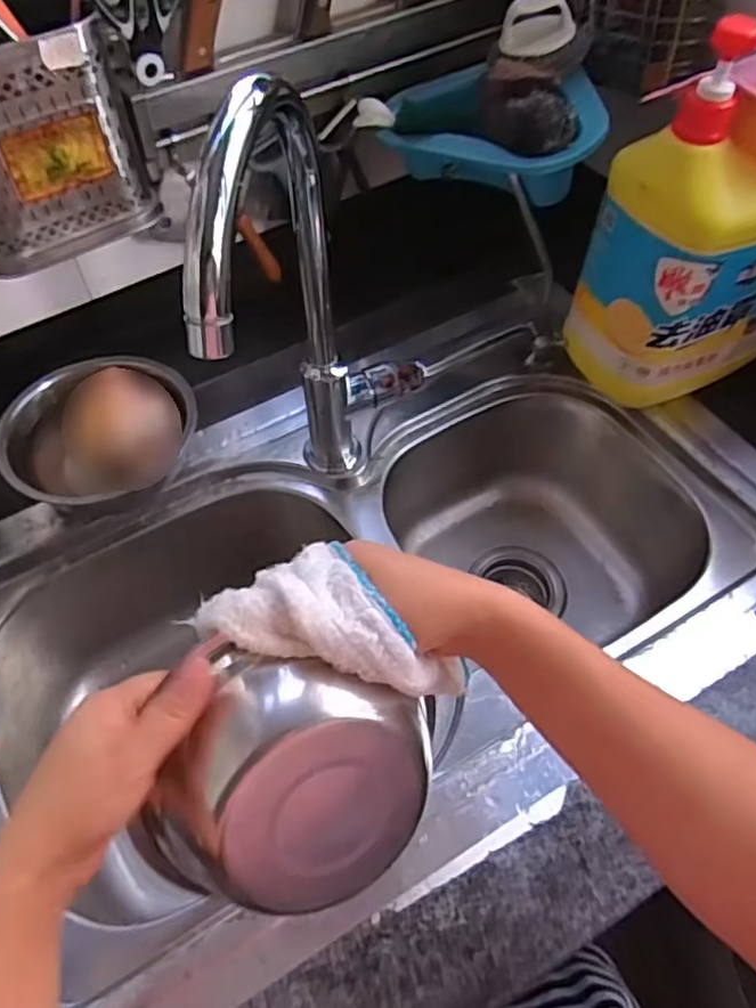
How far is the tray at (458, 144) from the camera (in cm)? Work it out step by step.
Edges: (377, 133), (603, 143)
True span ≈ 20.8 cm
Span in the image = sqrt((603 - 377)^2 + (143 - 133)^2) = 226 px
Focal length ≈ 720 px
Distance = focal length * true span / span in the image = 720 * 20.8 / 226 = 66.3 cm
